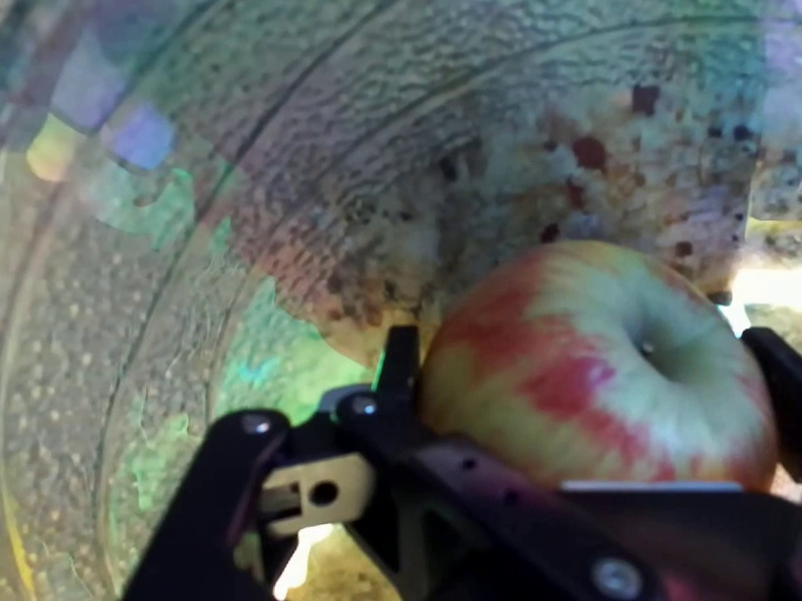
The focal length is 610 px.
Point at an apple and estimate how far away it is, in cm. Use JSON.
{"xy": [590, 370], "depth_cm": 11.2}
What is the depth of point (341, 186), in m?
0.17
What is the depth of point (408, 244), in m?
0.19
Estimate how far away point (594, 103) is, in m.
0.17
